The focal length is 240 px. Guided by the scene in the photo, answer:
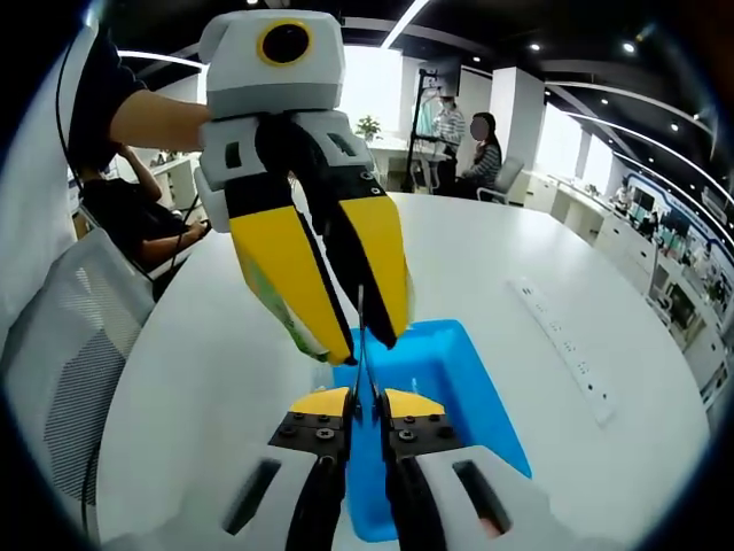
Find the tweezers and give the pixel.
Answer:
[362, 338]

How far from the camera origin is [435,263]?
396 millimetres

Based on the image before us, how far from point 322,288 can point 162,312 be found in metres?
0.340

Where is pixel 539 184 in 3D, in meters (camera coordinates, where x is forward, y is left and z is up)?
(2.334, -2.171, 1.228)

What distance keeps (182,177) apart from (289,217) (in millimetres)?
3580

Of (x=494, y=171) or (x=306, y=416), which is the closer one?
(x=306, y=416)

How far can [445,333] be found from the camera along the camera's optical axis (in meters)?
0.221

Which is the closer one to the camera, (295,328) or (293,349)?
(295,328)

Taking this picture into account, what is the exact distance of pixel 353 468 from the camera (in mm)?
148

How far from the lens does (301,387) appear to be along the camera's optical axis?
206 mm

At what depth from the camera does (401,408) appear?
0.089 metres

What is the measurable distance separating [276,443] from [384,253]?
0.070 m

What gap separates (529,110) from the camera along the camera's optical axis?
101.89 inches

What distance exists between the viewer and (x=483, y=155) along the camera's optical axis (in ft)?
5.663

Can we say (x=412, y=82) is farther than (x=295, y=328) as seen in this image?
Yes

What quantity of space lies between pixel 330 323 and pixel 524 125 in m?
4.550

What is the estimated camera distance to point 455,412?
0.189 metres

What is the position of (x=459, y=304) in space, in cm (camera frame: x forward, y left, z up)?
(31.6, -12.5, -3.2)
